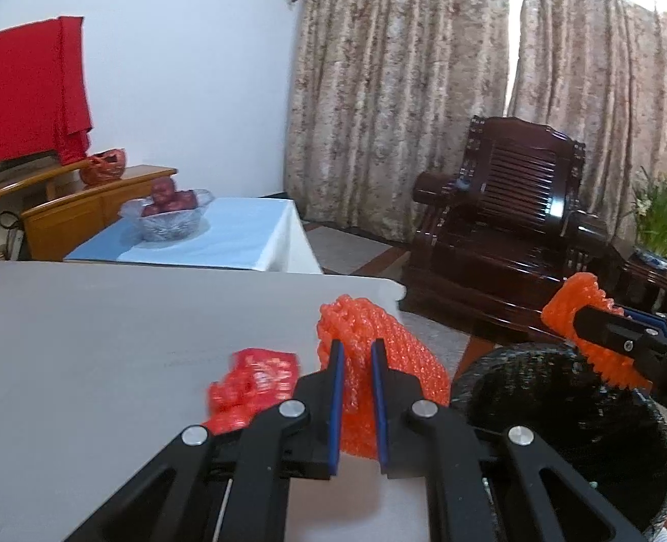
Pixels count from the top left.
[request] I need the depth offset of the dark carved wooden armchair at (508, 235) relative to the black bag-lined trash bin at (569, 429), please.
[reply] About 1171 millimetres.
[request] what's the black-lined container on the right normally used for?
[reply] it's normally used for throwing away trash.
[request] Checking: how far is the crumpled red printed packet at (253, 388) from my camera right now?
[reply] I'd say 293 millimetres.
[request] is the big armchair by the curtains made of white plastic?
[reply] no, it's dark wood
[request] Give the depth of the blue-clothed side table at (238, 240) relative to the camera.
[reply] It's about 733 millimetres away.
[request] Next, the distance between the dark carved wooden armchair at (508, 235) and the black bag-lined trash bin at (569, 429).
[reply] Looks like 1381 millimetres.
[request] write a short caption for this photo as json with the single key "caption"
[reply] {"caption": "a robot gripper reaching toward bumpy orange-red objects on a pale table in a living room"}
